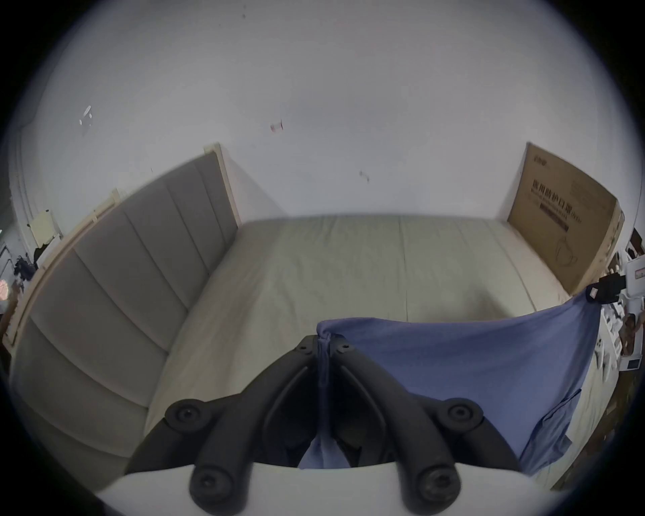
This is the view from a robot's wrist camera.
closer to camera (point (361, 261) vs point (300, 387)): point (300, 387)
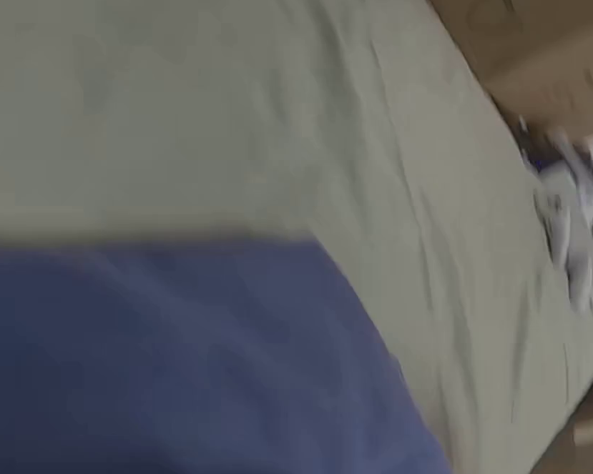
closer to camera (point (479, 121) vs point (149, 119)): point (149, 119)
